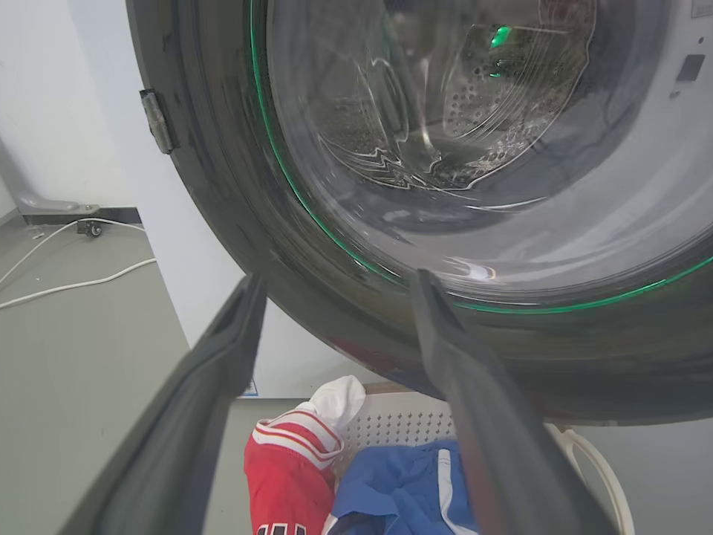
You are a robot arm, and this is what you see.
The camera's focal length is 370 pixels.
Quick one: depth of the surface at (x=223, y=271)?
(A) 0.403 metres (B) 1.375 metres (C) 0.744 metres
(A) 0.403 metres
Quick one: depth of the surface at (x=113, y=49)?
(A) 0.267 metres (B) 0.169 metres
(A) 0.267 metres
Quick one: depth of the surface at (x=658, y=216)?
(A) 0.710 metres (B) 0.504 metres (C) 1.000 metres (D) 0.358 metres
(D) 0.358 metres
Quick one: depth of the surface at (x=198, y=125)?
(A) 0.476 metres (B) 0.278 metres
(B) 0.278 metres
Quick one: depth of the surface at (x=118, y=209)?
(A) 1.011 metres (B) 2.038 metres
(A) 1.011 metres
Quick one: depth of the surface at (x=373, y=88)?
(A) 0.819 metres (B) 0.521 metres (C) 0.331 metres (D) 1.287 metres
(C) 0.331 metres
